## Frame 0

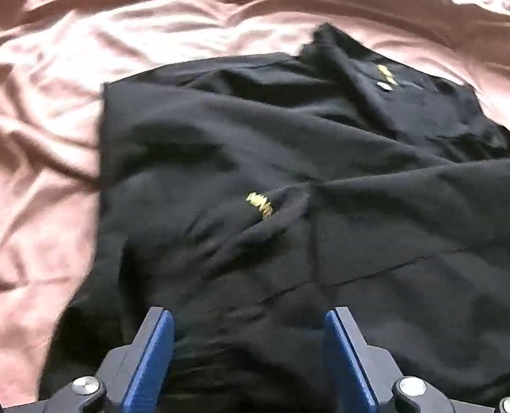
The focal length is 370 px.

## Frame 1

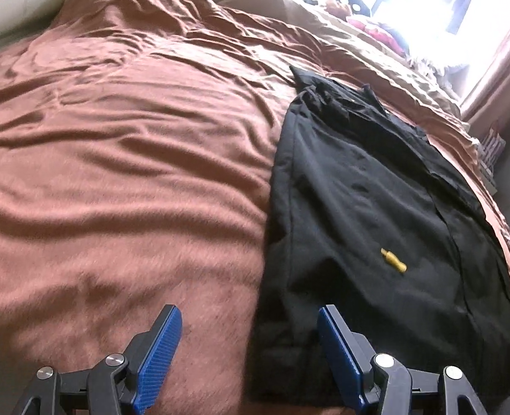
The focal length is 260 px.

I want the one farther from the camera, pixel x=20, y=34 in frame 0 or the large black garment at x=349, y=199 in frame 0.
Pixel x=20, y=34 in frame 0 is further away.
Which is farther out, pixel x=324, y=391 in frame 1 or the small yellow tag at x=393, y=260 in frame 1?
That would be the small yellow tag at x=393, y=260 in frame 1.
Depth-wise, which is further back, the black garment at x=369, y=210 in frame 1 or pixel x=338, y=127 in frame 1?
The more distant is pixel x=338, y=127 in frame 1.
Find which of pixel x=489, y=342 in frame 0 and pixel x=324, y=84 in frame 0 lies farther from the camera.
Pixel x=324, y=84 in frame 0 is further away.
